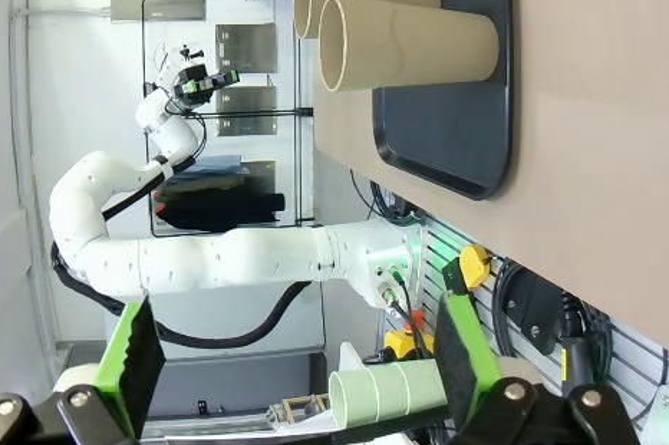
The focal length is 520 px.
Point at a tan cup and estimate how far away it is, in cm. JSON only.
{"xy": [376, 43], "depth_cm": 42.4}
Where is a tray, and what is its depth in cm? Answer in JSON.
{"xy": [444, 132], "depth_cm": 57.7}
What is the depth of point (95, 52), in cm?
402.4
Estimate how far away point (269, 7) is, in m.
4.196
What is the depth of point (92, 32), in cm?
400.5
